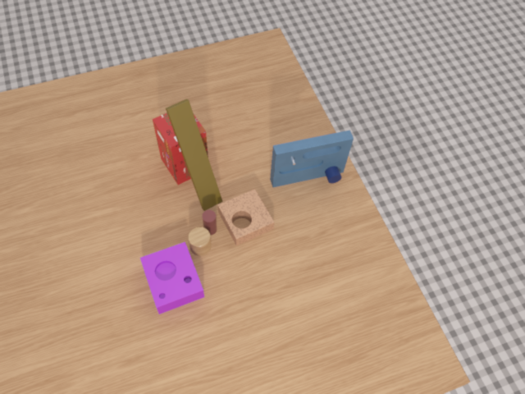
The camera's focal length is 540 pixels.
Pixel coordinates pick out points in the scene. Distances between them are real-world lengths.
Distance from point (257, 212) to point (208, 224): 97mm
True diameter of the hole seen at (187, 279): 14mm
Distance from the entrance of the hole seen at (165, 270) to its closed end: 8mm
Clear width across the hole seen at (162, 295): 11mm
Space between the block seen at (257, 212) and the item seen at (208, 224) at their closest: 16mm
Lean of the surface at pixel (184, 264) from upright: 90 deg
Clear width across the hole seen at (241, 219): 38mm
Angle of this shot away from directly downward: 31 deg
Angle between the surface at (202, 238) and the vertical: 90 deg
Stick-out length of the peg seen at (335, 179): 23mm
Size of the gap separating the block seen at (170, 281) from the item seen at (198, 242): 7mm
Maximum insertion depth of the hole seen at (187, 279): 13mm
